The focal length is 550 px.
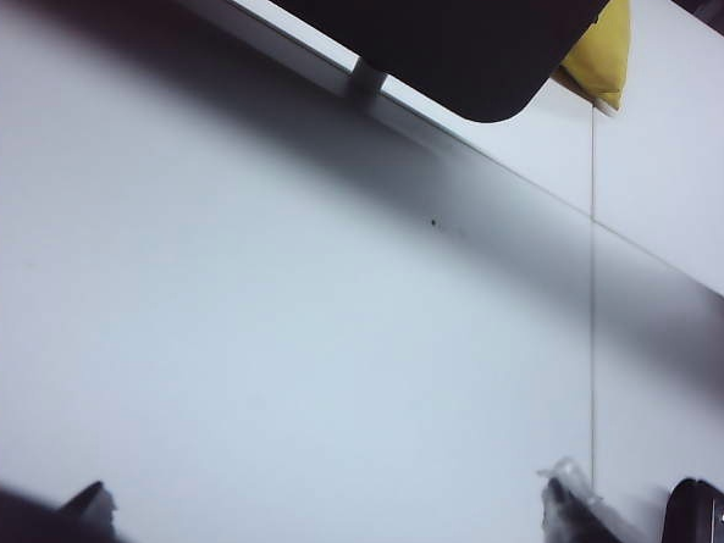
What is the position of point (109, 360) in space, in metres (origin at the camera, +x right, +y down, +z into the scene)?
(-0.098, 0.035, 0.221)

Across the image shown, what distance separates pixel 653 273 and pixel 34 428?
1.315 feet

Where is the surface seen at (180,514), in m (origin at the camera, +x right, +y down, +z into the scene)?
(-0.064, 0.085, 0.198)

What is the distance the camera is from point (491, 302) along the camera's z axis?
0.33 meters

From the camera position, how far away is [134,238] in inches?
10.12

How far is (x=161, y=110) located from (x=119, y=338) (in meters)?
0.14

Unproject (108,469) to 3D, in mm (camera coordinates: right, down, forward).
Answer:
(-88, 69, 198)

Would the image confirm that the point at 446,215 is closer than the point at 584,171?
Yes

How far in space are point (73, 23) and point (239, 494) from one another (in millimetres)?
277

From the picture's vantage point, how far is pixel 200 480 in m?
0.21

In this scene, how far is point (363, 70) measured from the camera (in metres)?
0.39

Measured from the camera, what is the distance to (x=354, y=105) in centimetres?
38.4

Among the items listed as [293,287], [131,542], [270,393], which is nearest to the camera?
[131,542]

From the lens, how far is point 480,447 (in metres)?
0.26

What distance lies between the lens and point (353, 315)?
0.917 ft

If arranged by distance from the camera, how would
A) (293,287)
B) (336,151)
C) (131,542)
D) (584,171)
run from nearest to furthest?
(131,542) < (293,287) < (336,151) < (584,171)

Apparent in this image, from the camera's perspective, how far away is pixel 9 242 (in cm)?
23.3

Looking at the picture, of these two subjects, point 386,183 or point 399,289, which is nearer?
point 399,289

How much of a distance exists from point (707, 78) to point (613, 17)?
31.9 cm

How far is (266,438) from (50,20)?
10.39 inches

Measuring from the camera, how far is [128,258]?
250 millimetres

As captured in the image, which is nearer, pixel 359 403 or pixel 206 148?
pixel 359 403

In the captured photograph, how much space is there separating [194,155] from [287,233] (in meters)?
0.07
